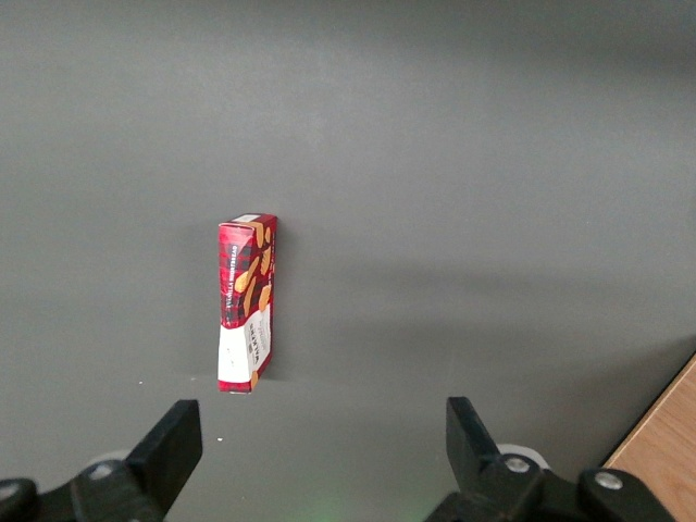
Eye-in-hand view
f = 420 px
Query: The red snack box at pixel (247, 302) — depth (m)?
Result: 0.464
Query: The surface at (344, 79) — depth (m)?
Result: 0.487
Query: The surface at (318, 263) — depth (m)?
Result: 0.544
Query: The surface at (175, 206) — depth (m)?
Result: 0.525
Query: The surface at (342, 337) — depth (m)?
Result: 0.573
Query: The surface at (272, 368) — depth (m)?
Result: 0.589
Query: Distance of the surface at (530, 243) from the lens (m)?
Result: 0.534
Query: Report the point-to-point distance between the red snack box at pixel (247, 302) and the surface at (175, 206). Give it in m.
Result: 0.167
